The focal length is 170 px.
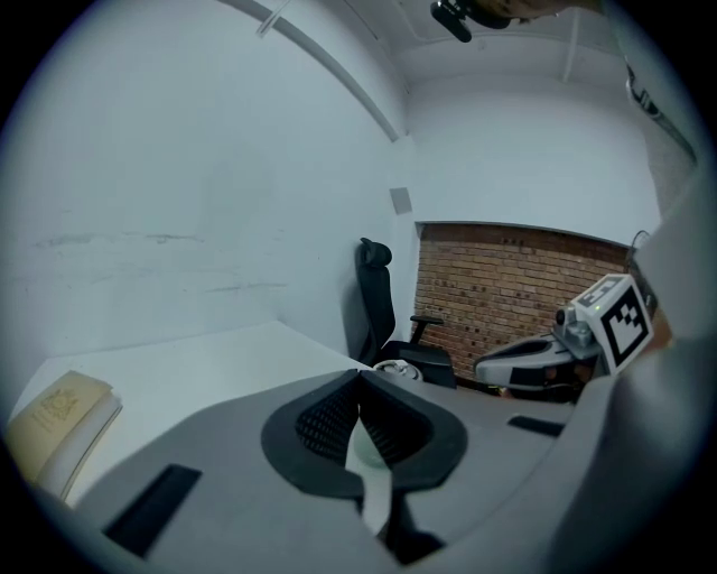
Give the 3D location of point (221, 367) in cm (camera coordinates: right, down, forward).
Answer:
(-31.9, 18.8, 30.7)

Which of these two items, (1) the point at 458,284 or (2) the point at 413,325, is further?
(2) the point at 413,325

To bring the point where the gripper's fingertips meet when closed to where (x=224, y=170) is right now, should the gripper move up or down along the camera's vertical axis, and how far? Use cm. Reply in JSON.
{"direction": "up", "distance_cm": 42.0}

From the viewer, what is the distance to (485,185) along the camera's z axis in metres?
1.032

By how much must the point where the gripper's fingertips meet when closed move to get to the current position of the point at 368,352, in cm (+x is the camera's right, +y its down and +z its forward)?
(4.8, 32.9, 83.0)

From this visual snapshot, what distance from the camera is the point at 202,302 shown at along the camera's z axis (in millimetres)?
406

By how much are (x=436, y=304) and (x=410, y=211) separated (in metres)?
0.881

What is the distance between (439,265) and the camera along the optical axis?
146.2 centimetres

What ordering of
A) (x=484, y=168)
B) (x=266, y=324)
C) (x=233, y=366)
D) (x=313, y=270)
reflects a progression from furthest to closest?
(x=484, y=168)
(x=313, y=270)
(x=266, y=324)
(x=233, y=366)

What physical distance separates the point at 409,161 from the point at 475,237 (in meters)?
0.865

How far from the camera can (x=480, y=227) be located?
48.54 inches

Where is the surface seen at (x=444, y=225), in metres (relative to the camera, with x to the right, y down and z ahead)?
(0.791, -0.561, 1.408)

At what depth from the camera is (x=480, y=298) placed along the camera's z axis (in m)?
1.281

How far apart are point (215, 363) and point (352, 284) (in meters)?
0.812

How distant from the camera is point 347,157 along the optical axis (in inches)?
32.84

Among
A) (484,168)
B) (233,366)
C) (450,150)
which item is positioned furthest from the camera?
(450,150)

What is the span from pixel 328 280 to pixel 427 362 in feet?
2.036

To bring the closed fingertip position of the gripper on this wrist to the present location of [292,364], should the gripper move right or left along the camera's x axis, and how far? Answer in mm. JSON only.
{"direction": "left", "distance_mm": 168}

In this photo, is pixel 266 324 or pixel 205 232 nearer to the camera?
pixel 205 232

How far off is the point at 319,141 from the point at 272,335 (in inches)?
34.67

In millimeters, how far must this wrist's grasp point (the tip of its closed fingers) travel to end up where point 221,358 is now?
438

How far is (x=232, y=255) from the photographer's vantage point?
1.540ft

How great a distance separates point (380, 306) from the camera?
103.4cm

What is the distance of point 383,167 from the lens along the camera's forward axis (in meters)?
1.168

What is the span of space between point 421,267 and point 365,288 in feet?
3.016

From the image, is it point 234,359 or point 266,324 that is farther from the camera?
point 266,324

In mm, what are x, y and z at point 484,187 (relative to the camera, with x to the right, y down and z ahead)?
(1000, -786, 1041)
